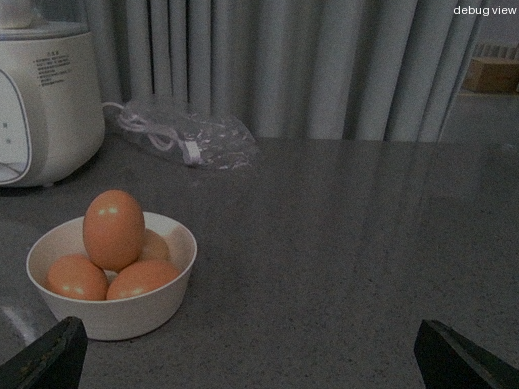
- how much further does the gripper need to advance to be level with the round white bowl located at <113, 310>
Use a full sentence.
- Looking down the gripper's axis, the fingertips are behind the round white bowl located at <113, 310> by 4.6 inches.
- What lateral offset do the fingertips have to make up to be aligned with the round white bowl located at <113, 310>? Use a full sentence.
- The sideways correction needed to align the end effector with the round white bowl located at <113, 310> is 2.7 inches to the left.
